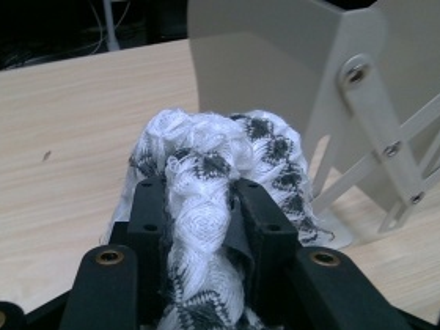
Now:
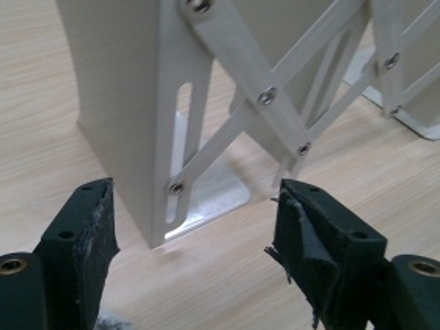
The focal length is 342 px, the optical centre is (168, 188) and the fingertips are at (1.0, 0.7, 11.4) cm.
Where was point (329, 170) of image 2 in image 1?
[435, 221]
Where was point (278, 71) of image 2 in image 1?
[406, 127]
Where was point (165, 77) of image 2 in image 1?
[311, 130]
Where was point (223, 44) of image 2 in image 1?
[365, 106]
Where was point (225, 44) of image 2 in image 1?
[366, 106]
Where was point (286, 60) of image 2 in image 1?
[415, 119]
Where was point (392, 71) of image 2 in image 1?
out of view
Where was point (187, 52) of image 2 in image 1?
[334, 112]
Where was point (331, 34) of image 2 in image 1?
out of view
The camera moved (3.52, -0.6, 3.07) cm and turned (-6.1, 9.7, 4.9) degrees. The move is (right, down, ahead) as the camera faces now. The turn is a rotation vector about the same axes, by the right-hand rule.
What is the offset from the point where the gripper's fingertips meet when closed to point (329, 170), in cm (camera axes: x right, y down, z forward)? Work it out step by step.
Match in image 1: (435, 221)
Lens distortion: small, but the parallax is too slight for a reliable depth
Estimated depth ≈ 26.7 cm
Right of the camera = (x − centre x) × depth ÷ focal length = (329 − 168) × 26.7 ÷ 342 = 12.6 cm
Down from the camera = (y − centre y) × depth ÷ focal length = (170 − 188) × 26.7 ÷ 342 = -1.4 cm
Offset = (right, down, depth) − fingertips = (12.6, -1.4, 26.7) − (1.0, 0.7, 11.4) = (11.6, -2.1, 15.3) cm
Between the fingers? no
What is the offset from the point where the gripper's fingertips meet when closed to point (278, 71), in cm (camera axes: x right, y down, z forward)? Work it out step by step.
Match in image 1: (406, 127)
Lens distortion: small
With the camera's turn undone = (406, 127) rotated by (6.1, -9.7, -4.9) degrees = (326, 80)
Disparity in x = 326 − 278 = 48 px
Pixels from centre = 326 − 168 = 158 px
Depth = (focal length × move right − pixels from centre × move ahead) ÷ disparity = (342 × 3.52 − 158 × 3.07) ÷ 48 = (1203.84 − 485.06) ÷ 48 = 718.78 ÷ 48 = 15.0 cm
Right of the camera = (x − centre x) × depth ÷ focal length = (278 − 168) × 15.0 ÷ 342 = 4.8 cm
Down from the camera = (y − centre y) × depth ÷ focal length = (71 − 188) × 15.0 ÷ 342 = -5.1 cm
Offset = (right, down, depth) − fingertips = (4.8, -5.1, 15.0) − (1.0, 0.7, 11.4) = (3.8, -5.8, 3.6) cm
Between the fingers? no
